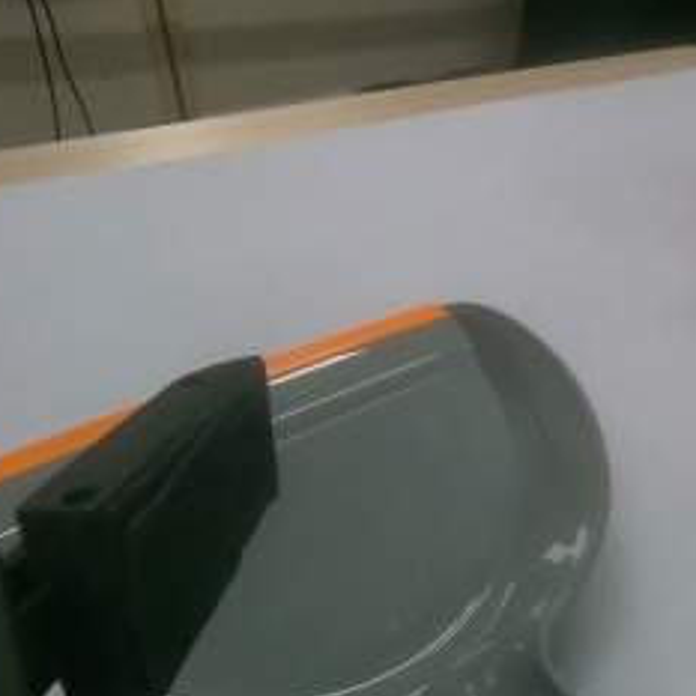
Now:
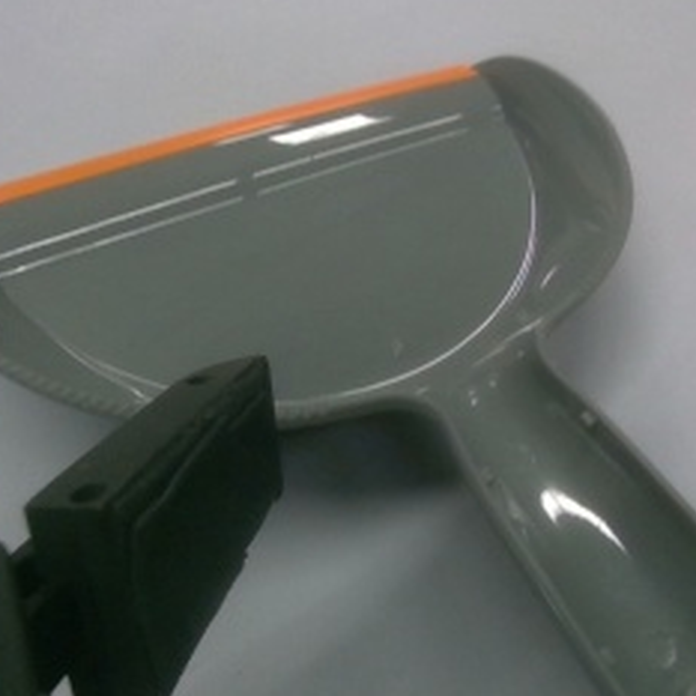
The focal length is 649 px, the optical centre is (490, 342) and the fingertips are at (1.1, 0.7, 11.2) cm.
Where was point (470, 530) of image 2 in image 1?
out of view
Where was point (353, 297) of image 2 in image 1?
[350, 568]
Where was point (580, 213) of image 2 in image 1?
[558, 470]
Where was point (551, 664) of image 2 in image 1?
out of view
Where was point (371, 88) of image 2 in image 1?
[355, 329]
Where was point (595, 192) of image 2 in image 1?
[568, 443]
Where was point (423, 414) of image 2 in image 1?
out of view
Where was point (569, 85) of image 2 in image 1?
[526, 329]
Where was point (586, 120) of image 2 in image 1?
[553, 367]
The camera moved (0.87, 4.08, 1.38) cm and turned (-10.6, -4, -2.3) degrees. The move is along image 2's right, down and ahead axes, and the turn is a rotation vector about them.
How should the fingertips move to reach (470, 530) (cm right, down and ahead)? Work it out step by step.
In image 1: out of view, so can't triangulate
Estimated depth ≈ 14.1 cm
Right of the camera = (x - centre x) * depth / focal length = (470 - 490) * 14.1 / 649 = -0.4 cm
Down from the camera = (y - centre y) * depth / focal length = (530 - 342) * 14.1 / 649 = 4.1 cm
From the fingertips = (right, down, depth) - fingertips = (-0.4, 4.1, 14.1) - (1.1, 0.7, 11.2) = (-1.5, 3.4, 2.9) cm
Between the fingers? no
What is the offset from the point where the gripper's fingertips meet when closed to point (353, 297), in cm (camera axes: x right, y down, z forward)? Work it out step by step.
In image 1: (350, 568)
Lens distortion: small
Corrected for the turn = (350, 568) rotated by (10.6, 4, 2.3) degrees = (396, 434)
Shift in y = 434 - 297 = 137 px
Pixels from centre = 434 - 342 = 92 px
Depth = (focal length * move down - pixels from centre * move ahead) / shift = (649 * 4.08 - 92 * 1.38) / 137 = (2647.92 - 126.96) / 137 = 2520.96 / 137 = 18.4 cm
Right of the camera = (x - centre x) * depth / focal length = (353 - 490) * 18.4 / 649 = -3.9 cm
Down from the camera = (y - centre y) * depth / focal length = (297 - 342) * 18.4 / 649 = -1.3 cm
From the fingertips = (right, down, depth) - fingertips = (-3.9, -1.3, 18.4) - (1.1, 0.7, 11.2) = (-5.0, -2.0, 7.2) cm
Between the fingers? no
